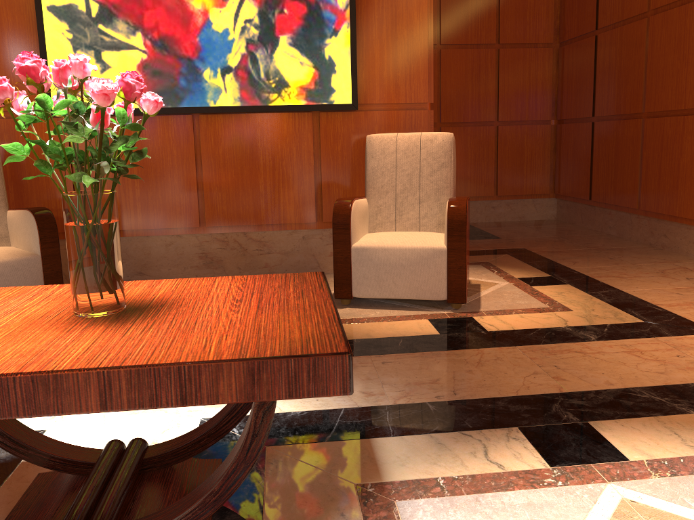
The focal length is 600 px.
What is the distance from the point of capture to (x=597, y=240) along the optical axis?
5.29m

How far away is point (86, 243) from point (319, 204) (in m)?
2.86

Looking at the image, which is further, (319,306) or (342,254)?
(342,254)

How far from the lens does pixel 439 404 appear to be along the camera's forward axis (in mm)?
2111

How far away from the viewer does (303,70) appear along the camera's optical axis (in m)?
3.95

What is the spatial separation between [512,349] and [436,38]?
440 centimetres

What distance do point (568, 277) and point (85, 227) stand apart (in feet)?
10.8

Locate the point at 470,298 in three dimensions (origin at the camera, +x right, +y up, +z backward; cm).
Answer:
(72, -37, -349)

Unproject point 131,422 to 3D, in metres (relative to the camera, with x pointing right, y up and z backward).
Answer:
(-0.73, -0.63, -2.03)

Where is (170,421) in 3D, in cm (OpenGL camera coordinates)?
(-60, -63, -204)

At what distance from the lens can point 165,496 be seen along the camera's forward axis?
1.53 meters

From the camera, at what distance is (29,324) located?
1349mm

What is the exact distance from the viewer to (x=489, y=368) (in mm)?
2426

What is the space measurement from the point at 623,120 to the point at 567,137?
3.39 feet

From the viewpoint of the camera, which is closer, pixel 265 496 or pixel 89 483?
pixel 89 483

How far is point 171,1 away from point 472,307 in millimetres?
2648

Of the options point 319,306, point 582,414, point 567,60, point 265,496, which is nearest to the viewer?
point 319,306

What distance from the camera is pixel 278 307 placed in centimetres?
144

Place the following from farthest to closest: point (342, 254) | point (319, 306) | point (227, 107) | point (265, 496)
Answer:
point (227, 107), point (342, 254), point (265, 496), point (319, 306)

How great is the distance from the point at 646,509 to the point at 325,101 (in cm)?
308

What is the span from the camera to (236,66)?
3.90 m

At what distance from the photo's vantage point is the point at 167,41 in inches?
151

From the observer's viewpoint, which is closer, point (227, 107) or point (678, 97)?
point (227, 107)
